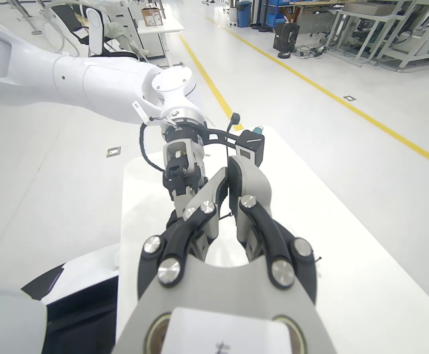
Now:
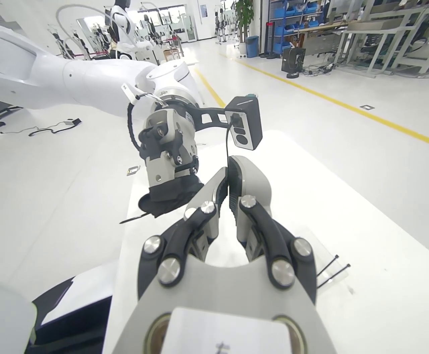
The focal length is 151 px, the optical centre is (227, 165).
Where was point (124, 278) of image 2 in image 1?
[128, 271]
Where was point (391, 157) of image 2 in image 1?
[363, 149]
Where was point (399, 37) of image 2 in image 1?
[388, 26]
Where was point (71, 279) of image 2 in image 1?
[61, 266]
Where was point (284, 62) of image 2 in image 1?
[276, 38]
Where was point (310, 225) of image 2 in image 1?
[292, 220]
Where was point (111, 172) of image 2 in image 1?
[88, 152]
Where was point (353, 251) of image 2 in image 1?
[324, 242]
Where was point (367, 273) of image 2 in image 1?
[332, 260]
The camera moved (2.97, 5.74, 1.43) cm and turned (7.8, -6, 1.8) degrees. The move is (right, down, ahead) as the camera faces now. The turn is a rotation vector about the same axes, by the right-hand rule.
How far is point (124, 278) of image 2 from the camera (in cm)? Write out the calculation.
In image 1: (128, 271)
Lens distortion: small
Corrected for the turn = (128, 271) rotated by (-7.8, 6, -1.8) degrees = (144, 300)
Disparity in y = 300 - 278 = 22 px
Pixels from centre = 300 - 165 = 135 px
Depth = (focal length * move down - pixels from centre * move ahead) / disparity = (151 * 5.74 - 135 * 1.43) / 22 = (866.74 - 193.05) / 22 = 673.69 / 22 = 30.6 cm
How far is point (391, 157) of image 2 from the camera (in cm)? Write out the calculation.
In image 1: (363, 149)
Lens distortion: small
Corrected for the turn = (363, 149) rotated by (-7.8, 6, -1.8) degrees = (393, 164)
Disparity in y = 164 - 157 = 7 px, too small to triangulate
Estimated depth ~ 130.4 cm
